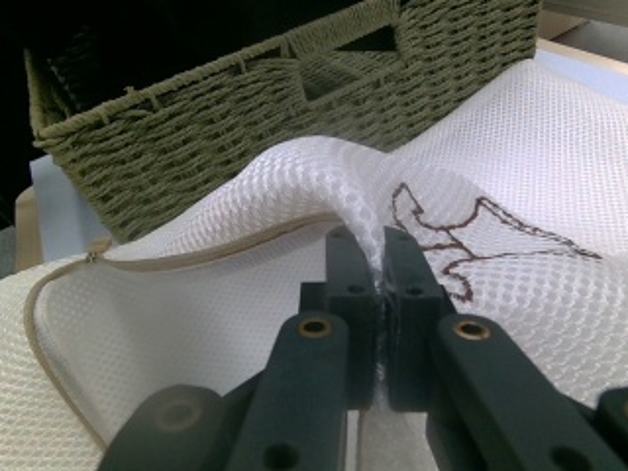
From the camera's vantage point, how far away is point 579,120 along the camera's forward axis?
0.31m

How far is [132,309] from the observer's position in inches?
7.63

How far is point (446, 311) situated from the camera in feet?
0.27

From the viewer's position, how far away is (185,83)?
243 millimetres

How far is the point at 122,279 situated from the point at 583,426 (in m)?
0.18

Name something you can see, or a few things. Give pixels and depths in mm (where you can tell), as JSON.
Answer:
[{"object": "basket", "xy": [209, 126], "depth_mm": 263}, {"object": "brown stitched motif", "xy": [448, 240]}, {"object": "mesh bag", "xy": [521, 197]}]

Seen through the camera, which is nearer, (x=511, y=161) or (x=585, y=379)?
(x=585, y=379)

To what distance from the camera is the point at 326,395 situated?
2.29 inches

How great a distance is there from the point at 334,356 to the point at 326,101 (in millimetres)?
253

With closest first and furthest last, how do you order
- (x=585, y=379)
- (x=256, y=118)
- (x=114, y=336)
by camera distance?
(x=585, y=379), (x=114, y=336), (x=256, y=118)

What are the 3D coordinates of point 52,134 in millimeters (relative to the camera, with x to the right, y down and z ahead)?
(-135, -52, 223)

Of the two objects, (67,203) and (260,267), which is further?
(67,203)

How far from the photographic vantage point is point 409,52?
30.4 cm

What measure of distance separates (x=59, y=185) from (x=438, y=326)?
0.44m

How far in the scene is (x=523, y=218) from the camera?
26.1cm

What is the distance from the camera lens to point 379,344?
86 millimetres

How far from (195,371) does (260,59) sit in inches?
7.08

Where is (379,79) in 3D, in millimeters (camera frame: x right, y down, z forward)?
(47, -112, 304)
